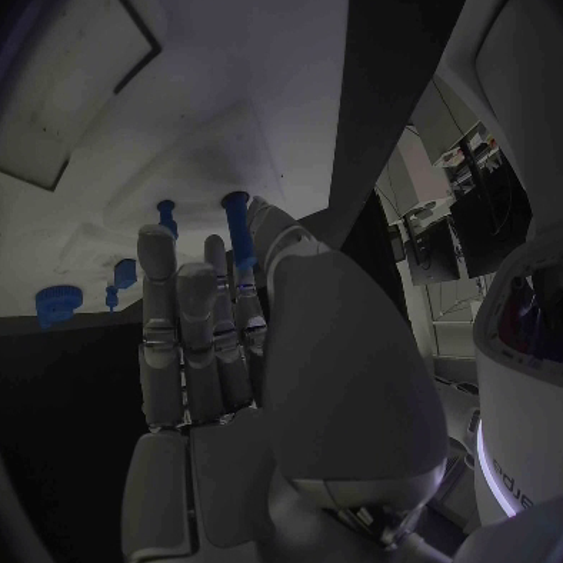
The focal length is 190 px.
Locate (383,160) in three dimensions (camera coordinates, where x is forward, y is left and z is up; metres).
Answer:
(0.175, -0.109, 0.106)

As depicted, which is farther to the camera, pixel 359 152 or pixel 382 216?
pixel 382 216

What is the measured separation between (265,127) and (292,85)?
26mm

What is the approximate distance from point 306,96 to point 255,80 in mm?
31

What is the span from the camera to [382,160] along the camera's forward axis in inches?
6.92

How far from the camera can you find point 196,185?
0.109 meters

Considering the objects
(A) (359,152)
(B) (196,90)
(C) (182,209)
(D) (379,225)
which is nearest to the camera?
(B) (196,90)

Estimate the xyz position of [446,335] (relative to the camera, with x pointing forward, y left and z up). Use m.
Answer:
(2.478, -2.795, -0.701)

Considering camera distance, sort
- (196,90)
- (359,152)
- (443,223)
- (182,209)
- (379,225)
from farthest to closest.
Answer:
(379,225) > (443,223) > (359,152) > (182,209) > (196,90)

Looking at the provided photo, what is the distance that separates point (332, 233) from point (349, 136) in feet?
0.817

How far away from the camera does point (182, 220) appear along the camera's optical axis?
0.136 m

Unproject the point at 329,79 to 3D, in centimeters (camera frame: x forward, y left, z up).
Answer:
(7.8, -2.4, 8.5)

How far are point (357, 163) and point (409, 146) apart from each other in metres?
1.473

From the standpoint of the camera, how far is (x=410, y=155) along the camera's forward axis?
3.652 ft

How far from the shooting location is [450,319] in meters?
2.367

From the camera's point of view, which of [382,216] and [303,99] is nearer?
[303,99]

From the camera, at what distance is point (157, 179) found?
0.295ft

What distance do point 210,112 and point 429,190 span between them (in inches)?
63.56

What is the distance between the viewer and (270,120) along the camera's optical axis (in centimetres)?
9.4

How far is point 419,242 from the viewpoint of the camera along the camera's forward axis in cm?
129.1

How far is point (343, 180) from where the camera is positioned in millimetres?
190

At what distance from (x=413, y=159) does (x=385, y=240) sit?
555 mm
